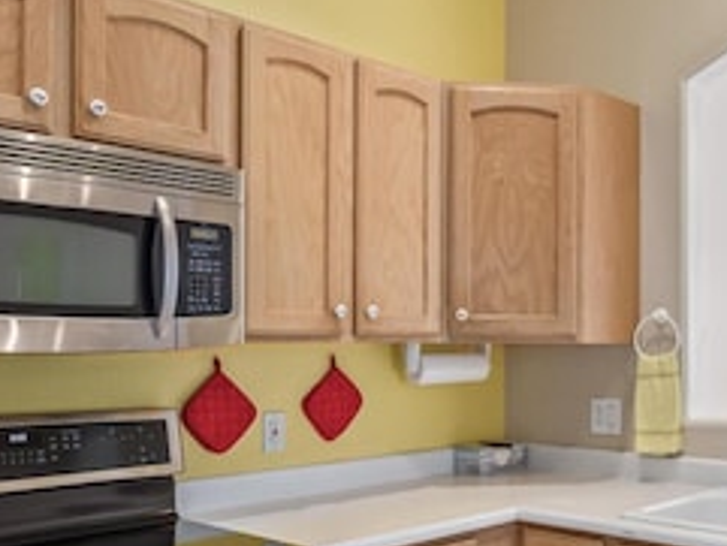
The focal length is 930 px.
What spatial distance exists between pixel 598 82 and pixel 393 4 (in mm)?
701

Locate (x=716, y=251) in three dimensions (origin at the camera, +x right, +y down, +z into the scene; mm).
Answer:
(1192, -77, 2976)

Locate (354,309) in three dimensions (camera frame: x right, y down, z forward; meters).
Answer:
(-0.01, 0.10, 2.48)

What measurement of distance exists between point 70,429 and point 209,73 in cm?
85

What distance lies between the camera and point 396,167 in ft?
8.49

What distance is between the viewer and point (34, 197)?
1.91 metres

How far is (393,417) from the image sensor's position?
9.62ft

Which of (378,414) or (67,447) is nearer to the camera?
(67,447)

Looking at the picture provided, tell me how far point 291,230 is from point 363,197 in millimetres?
244

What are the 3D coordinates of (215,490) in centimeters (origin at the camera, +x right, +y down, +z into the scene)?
(-36, 57, 251)

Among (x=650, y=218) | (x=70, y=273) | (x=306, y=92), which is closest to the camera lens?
(x=70, y=273)

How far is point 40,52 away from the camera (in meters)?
2.01

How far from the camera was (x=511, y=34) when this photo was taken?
11.0ft

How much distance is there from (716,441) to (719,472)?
0.10 meters

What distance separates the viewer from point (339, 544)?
2.07m

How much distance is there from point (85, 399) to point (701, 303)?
69.1 inches

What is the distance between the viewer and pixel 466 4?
327 cm

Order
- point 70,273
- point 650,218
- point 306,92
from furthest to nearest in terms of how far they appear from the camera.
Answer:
point 650,218 → point 306,92 → point 70,273

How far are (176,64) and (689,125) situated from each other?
4.89ft

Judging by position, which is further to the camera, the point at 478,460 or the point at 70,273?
the point at 478,460

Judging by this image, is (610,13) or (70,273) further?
(610,13)

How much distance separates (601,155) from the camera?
2.75m

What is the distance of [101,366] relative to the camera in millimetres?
2368
